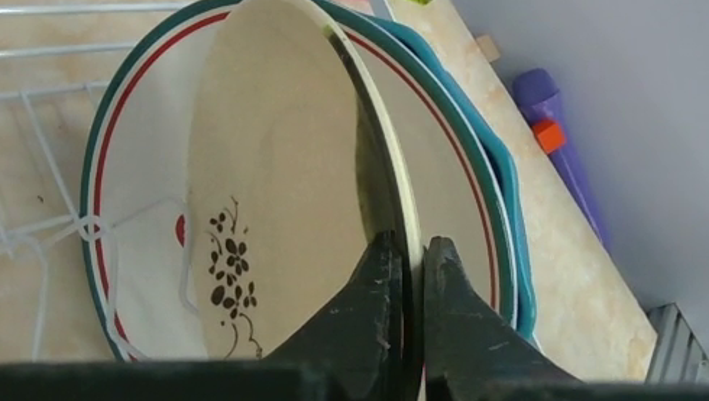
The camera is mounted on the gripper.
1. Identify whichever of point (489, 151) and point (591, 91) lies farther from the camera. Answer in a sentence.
I think point (591, 91).
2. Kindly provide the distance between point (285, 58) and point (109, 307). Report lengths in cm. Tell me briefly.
Roughly 16.7 centimetres.
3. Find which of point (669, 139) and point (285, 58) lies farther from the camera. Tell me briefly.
Farther: point (669, 139)
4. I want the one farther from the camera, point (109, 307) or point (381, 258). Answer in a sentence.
It's point (109, 307).
